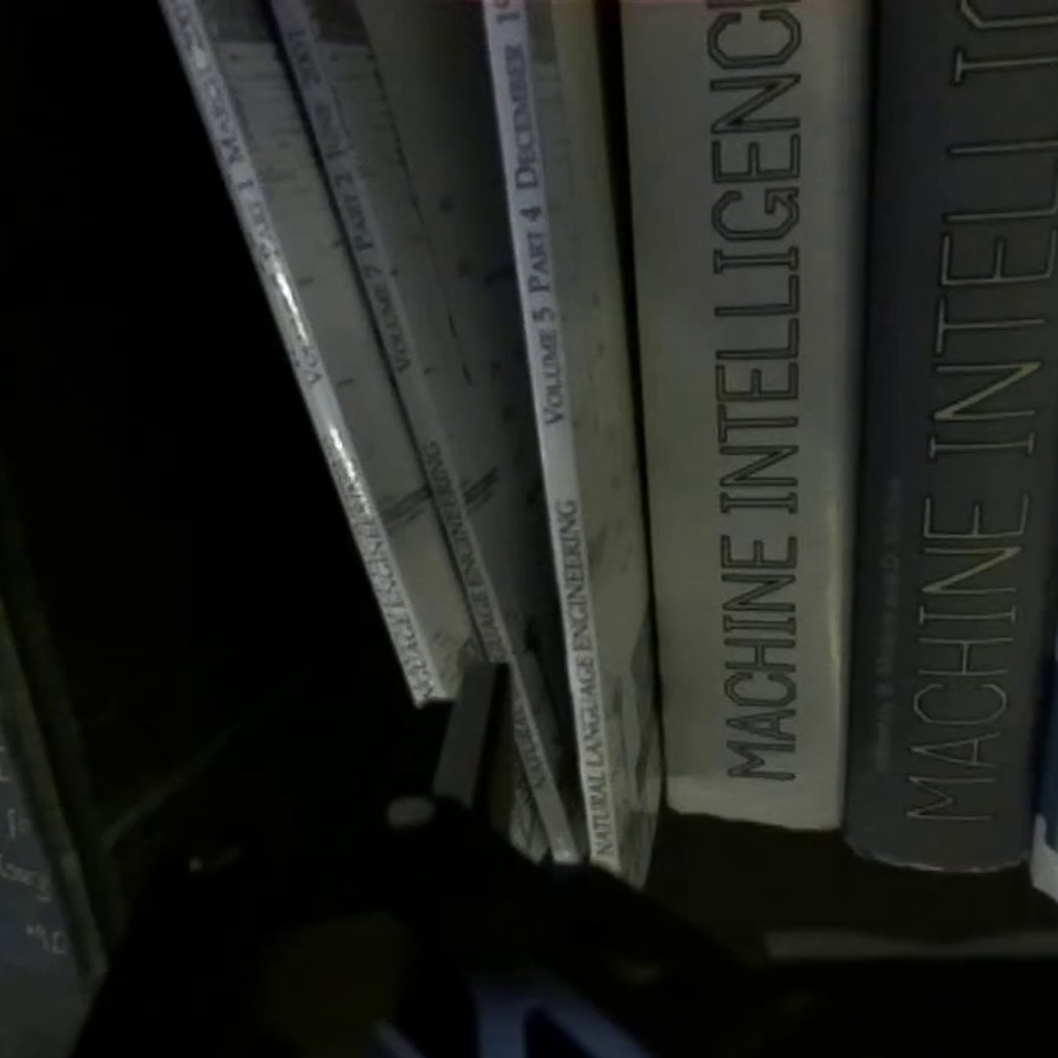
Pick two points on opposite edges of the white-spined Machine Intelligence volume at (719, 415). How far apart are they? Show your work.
True size ≈ 4.1 cm
Edge pixels: (642, 415), (857, 415)
Apparent size = 857 − 642 = 215 px
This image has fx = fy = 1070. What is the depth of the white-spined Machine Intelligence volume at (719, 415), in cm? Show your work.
Distance = focal length × true size ÷ apparent size = 1070 × 4.1 ÷ 215 = 20.4 cm
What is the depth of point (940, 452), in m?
0.195
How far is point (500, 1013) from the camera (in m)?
0.090
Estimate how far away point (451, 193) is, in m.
0.190
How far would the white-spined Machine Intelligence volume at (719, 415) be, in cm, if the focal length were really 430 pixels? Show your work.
Distance = focal length × true size ÷ apparent size = 430 × 4.1 ÷ 215 = 8.2 cm
